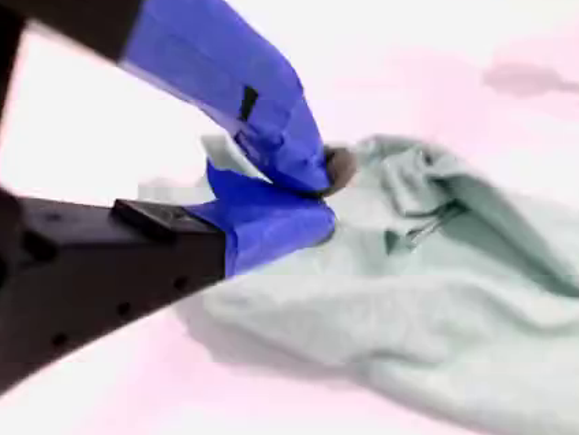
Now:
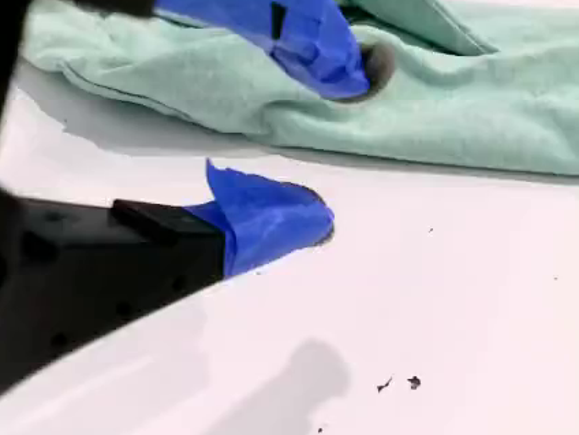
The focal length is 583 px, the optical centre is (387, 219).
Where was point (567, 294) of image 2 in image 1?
out of view
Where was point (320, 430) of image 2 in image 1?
out of view
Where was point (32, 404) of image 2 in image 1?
out of view
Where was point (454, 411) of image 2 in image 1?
out of view
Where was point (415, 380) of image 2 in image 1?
out of view
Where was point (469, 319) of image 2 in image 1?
out of view
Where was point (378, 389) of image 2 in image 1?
out of view
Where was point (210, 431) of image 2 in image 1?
out of view
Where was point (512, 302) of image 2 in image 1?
out of view
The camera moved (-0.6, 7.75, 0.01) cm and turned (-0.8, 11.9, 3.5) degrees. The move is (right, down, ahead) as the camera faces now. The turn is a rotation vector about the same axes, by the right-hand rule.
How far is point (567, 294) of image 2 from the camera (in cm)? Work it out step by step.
Match in image 1: out of view, so can't triangulate
Depth ≈ 16.6 cm
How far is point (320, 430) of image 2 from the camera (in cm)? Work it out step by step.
Match in image 1: out of view, so can't triangulate
Depth ≈ 13.6 cm
